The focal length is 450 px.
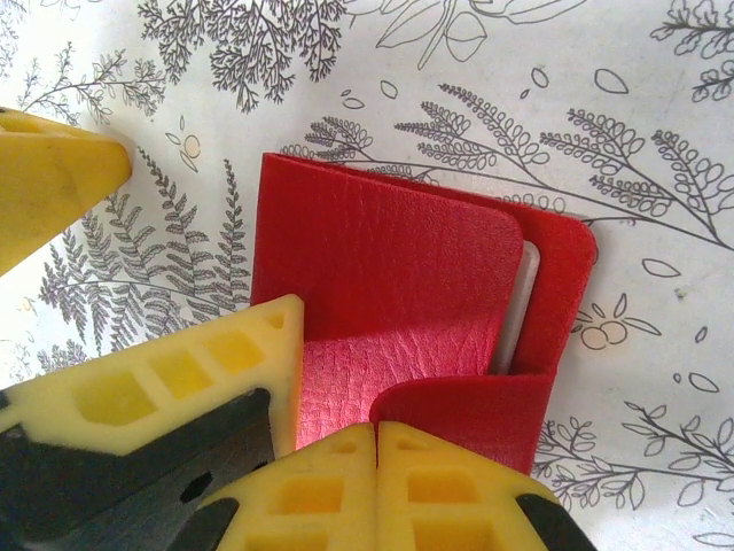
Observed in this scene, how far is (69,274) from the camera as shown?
19.7 cm

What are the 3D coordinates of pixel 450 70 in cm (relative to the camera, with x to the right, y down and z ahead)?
(1.8, -4.6, 9.9)

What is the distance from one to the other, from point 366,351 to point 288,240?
35 mm

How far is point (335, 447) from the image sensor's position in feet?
0.262

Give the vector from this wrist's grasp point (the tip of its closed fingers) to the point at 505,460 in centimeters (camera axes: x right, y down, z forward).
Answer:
(2.8, 0.4, 0.2)

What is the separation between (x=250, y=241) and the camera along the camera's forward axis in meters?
0.138

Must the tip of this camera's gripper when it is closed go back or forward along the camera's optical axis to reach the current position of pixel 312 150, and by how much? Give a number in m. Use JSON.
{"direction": "forward", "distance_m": 0.028}

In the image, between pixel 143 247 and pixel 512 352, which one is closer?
pixel 512 352

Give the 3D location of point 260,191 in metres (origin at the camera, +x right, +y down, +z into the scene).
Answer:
(-0.029, -0.023, 0.121)

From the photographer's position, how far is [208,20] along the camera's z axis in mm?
131

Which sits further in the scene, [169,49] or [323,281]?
[169,49]

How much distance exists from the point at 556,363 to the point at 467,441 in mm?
25

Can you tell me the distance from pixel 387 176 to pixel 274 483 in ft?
0.240

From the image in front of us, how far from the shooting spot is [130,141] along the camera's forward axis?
0.159 meters

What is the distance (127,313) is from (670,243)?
0.599ft

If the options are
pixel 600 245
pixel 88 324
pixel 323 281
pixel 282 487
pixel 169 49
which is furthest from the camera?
pixel 88 324

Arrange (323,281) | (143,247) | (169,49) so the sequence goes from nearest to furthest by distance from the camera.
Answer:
(323,281) → (169,49) → (143,247)

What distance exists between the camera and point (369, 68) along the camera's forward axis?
0.109 m

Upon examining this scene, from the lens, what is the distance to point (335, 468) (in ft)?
0.235

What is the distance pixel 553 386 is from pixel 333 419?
0.186ft

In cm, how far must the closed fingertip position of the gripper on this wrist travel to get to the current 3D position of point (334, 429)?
3.1

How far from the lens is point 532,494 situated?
2.48 inches

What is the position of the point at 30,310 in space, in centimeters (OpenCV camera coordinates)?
(-17.0, 1.8, 22.2)

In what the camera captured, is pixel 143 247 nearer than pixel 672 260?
No

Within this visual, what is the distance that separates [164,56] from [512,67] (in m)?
0.112

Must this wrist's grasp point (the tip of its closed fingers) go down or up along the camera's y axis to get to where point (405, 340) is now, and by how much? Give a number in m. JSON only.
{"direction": "up", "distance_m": 0.021}

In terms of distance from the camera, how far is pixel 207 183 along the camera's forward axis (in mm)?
143
